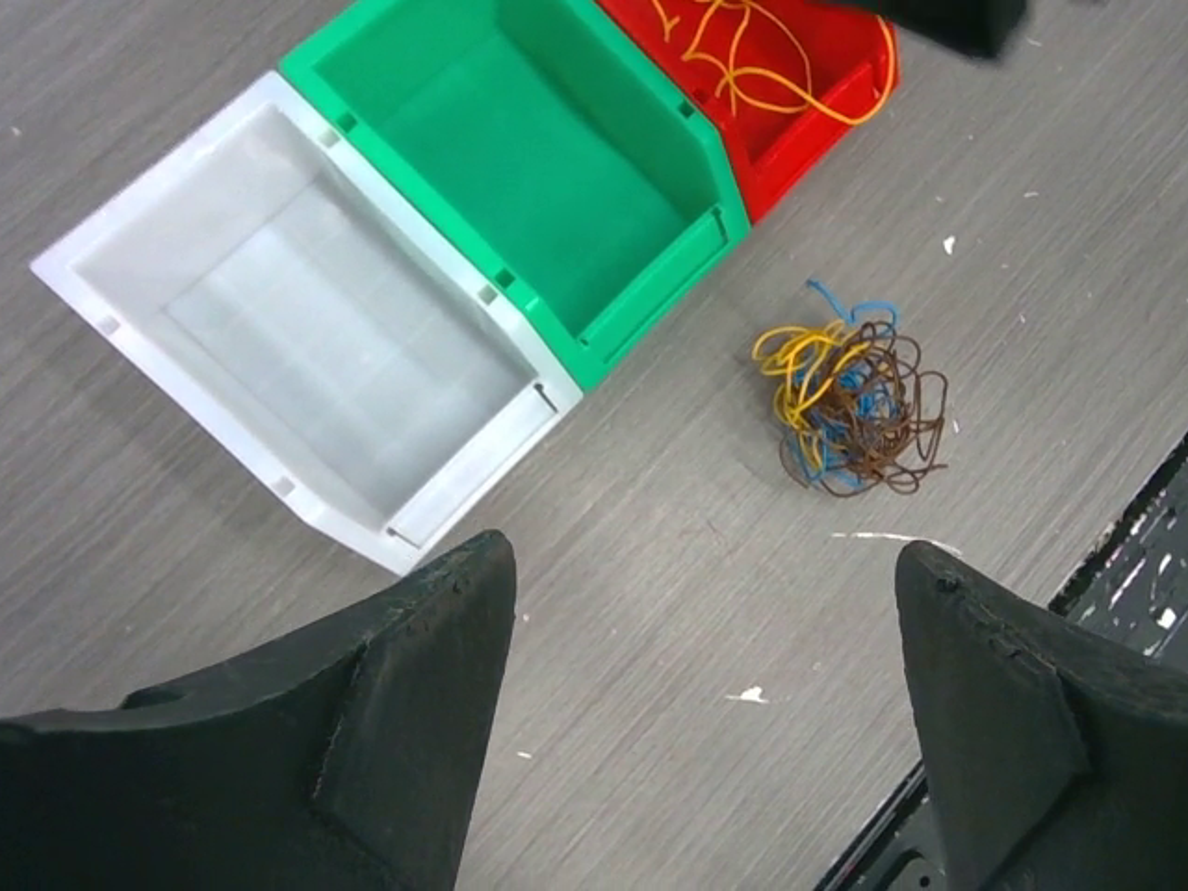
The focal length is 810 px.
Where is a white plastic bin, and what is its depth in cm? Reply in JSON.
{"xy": [258, 270], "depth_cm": 38.8}
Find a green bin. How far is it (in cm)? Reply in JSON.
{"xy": [520, 121], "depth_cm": 41.7}
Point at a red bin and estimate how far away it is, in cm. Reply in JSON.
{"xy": [843, 54], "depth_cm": 43.3}
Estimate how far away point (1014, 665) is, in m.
0.09
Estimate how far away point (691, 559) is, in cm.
42.9
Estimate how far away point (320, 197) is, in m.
0.40
